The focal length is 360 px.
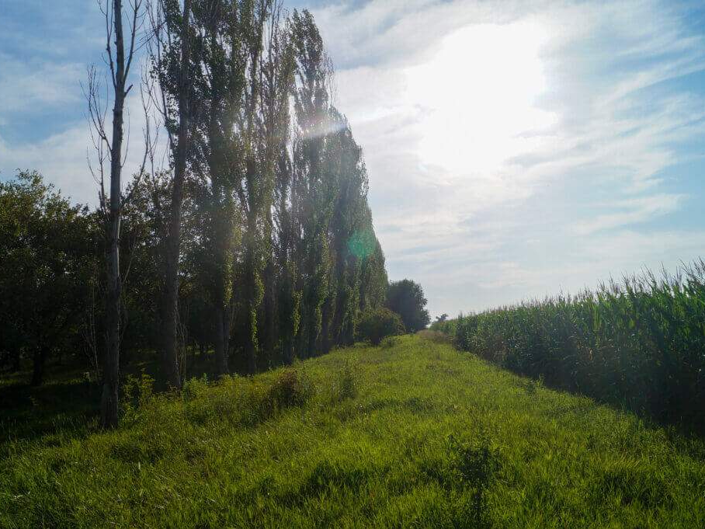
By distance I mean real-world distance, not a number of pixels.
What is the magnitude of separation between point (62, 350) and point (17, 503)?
1504 centimetres

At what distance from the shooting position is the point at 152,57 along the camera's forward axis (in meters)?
11.8

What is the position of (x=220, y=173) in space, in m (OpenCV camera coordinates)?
(-4.90, -3.34, 13.12)

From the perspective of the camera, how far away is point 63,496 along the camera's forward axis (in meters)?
4.01

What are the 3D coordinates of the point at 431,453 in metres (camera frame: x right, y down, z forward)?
(0.98, 2.36, 4.54)

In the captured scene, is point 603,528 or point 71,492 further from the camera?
point 71,492

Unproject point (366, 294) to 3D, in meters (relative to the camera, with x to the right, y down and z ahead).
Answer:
(1.33, 3.03, 36.97)

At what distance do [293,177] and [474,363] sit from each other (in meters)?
13.3

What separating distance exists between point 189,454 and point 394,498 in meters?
3.45

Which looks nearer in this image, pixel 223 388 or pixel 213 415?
pixel 213 415

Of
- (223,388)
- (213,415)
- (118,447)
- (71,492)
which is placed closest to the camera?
(71,492)

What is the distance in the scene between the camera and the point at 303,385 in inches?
326

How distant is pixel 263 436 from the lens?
5.87m

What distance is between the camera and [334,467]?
429 centimetres

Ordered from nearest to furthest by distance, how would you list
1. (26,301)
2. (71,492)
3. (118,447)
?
(71,492) < (118,447) < (26,301)

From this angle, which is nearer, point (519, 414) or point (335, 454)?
point (335, 454)

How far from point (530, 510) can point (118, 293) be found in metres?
7.72

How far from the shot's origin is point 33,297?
1315 cm

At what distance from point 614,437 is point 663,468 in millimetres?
1064

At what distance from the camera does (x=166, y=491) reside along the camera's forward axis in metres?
4.13

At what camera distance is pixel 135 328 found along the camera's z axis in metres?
17.9

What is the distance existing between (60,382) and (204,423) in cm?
1510

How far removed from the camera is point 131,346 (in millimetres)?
18398
